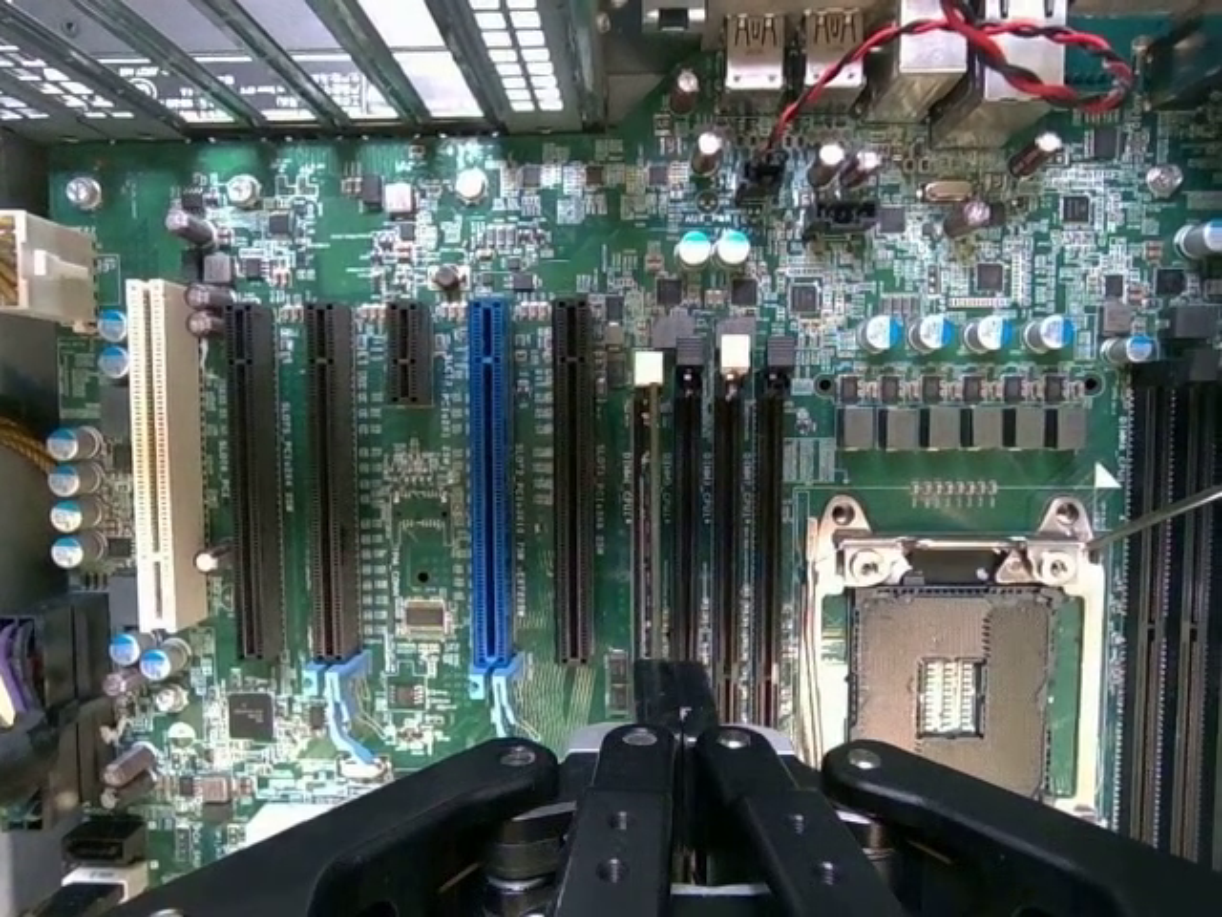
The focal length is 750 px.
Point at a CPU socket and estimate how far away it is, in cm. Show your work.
Location: (951, 648)
Opposite edges: (803, 643), (1105, 657)
Span in the image = √((1105 - 803)² + (657 - 643)²) = 302 px
Physical span ≈ 7.7 cm
Distance from the camera = focal length × physical span / span in the image = 750 × 7.7 / 302 = 19.1 cm
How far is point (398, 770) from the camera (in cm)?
19.8
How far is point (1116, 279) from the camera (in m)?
0.184
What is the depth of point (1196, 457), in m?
0.181
